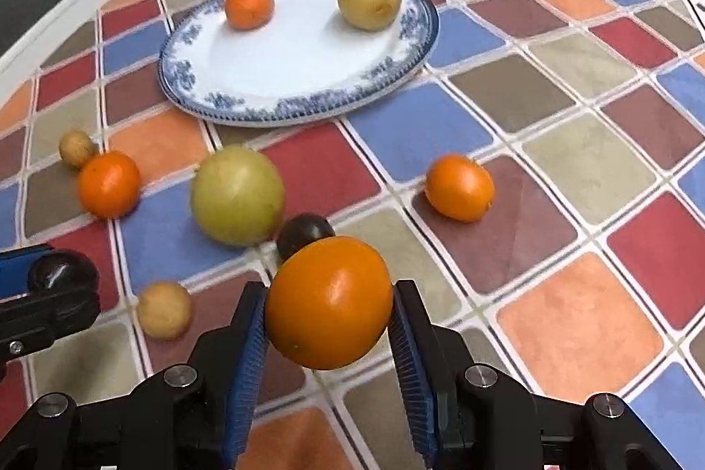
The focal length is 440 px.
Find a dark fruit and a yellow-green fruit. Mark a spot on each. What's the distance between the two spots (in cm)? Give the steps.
Dark fruit: pixel (308, 226), depth ≈ 19.7 cm
Yellow-green fruit: pixel (237, 188), depth ≈ 19.7 cm
Offset in the image plane ≈ 3.7 cm
Depth offset = 19.7 - 19.7 = 0.0 cm
Distance = √(offset in the image plane² + depth offset²) = √(3.7² + 0.0²) = 3.7 cm
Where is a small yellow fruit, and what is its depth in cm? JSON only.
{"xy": [162, 303], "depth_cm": 17.9}
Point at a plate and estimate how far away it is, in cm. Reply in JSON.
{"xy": [308, 65], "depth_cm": 30.4}
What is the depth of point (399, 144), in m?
0.250
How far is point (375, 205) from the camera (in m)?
0.227
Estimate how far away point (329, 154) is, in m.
0.252
